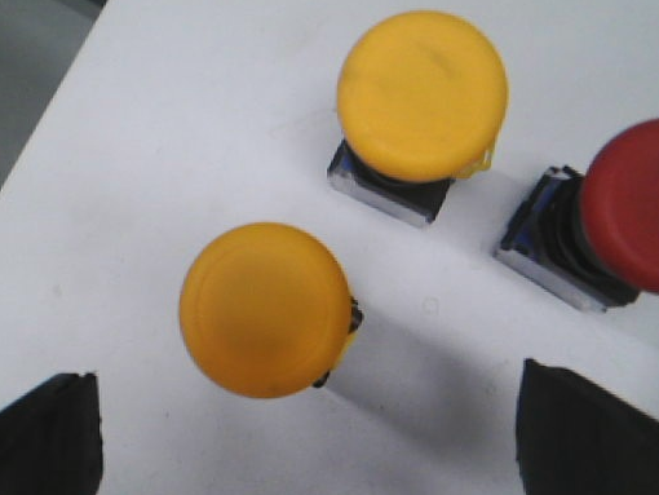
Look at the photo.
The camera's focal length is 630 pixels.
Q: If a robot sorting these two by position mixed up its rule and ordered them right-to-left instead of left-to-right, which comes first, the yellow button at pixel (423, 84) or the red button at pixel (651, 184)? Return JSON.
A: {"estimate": "the red button"}
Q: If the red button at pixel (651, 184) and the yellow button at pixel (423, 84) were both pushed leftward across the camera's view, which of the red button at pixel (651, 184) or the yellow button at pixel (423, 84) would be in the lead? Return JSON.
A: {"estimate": "the yellow button"}
